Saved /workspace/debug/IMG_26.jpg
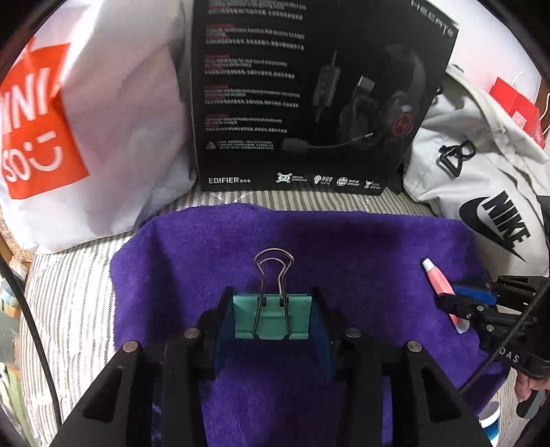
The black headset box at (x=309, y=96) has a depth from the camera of 0.129 metres.
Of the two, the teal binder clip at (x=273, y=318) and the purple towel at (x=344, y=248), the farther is the purple towel.
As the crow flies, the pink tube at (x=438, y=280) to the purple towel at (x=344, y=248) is 0.107 metres.
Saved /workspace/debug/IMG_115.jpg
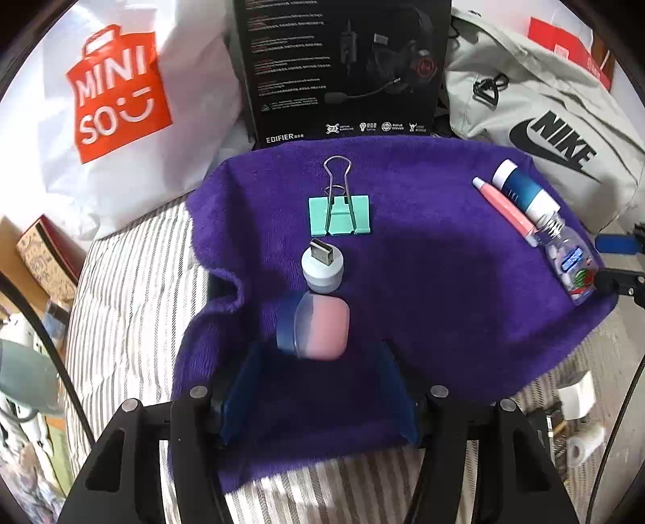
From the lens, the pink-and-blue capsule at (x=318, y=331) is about 0.120 metres away.
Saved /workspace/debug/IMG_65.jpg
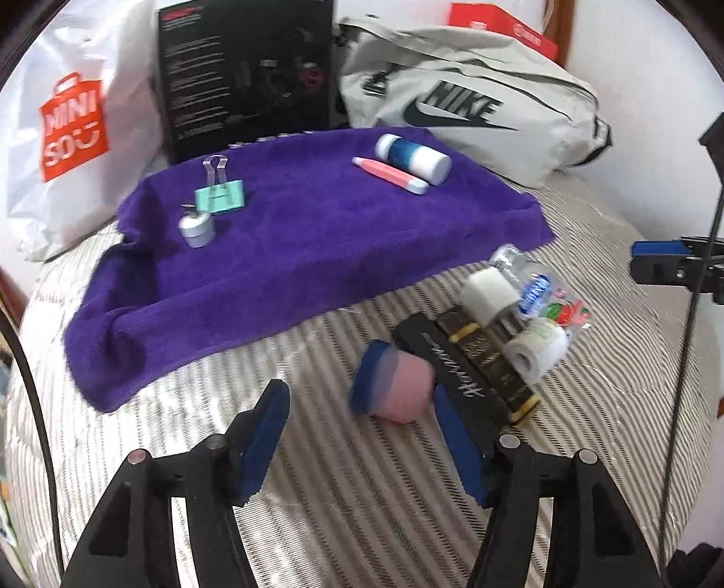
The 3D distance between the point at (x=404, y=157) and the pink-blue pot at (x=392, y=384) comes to 0.236 metres.
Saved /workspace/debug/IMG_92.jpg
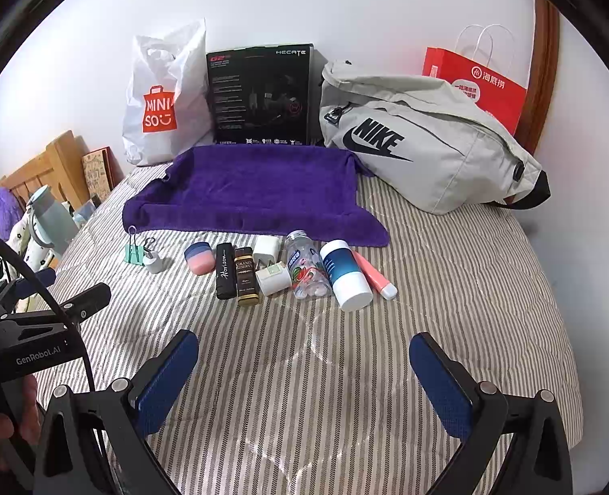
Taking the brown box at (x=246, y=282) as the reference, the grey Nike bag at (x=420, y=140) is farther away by 0.054 metres.
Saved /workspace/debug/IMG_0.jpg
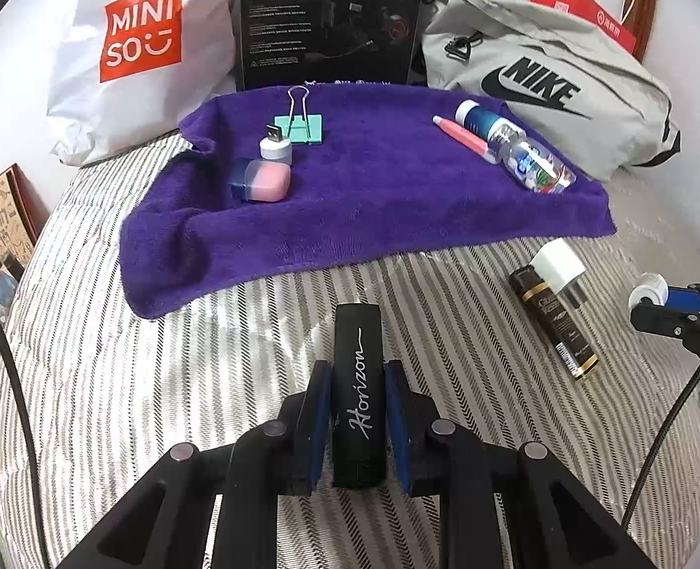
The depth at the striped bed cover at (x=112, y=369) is 0.123 metres.
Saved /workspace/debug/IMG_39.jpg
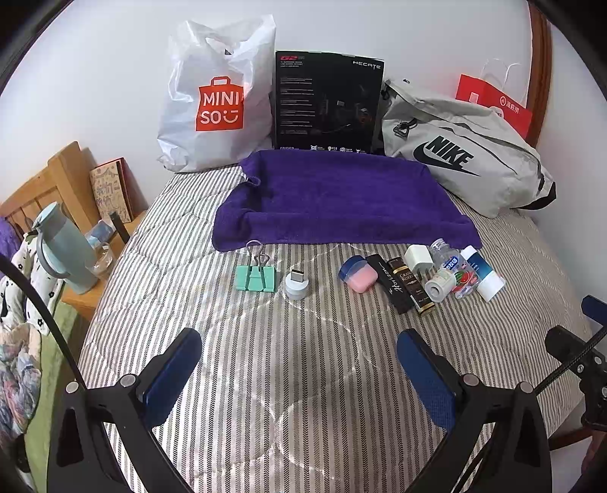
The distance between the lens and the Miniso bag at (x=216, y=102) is 0.311 metres.
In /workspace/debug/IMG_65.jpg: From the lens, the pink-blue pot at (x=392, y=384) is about 0.124 metres away.
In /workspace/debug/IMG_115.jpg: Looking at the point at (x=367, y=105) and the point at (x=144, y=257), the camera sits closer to the point at (x=144, y=257).
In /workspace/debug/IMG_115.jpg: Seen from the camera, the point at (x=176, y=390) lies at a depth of 0.087 metres.
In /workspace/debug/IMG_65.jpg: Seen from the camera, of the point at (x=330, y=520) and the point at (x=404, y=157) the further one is the point at (x=404, y=157).
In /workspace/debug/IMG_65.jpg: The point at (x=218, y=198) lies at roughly 0.221 metres from the camera.
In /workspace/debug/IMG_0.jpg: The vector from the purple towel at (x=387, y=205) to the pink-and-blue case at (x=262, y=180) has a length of 0.085 metres.
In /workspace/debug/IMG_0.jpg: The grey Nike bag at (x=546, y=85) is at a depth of 0.250 metres.
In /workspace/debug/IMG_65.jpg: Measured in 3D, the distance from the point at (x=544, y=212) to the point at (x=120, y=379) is 0.423 metres.
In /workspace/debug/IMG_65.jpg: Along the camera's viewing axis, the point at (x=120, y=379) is 0.112 metres out.
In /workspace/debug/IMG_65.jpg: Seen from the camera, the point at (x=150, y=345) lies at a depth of 0.123 metres.
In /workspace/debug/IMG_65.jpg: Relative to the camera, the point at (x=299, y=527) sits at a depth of 0.091 metres.
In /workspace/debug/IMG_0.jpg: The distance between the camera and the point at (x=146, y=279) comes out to 0.125 metres.
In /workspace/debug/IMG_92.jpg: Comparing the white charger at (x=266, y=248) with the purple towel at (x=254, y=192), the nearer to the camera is the white charger.
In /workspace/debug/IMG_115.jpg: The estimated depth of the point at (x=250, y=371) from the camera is 0.099 metres.
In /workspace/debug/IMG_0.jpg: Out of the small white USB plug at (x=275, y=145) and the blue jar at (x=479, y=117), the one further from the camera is the blue jar.
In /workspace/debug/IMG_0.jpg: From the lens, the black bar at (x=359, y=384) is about 0.113 metres away.
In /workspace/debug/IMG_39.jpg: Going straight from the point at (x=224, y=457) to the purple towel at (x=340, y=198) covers 0.363 metres.
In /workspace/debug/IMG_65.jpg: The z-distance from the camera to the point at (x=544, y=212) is 0.288 metres.
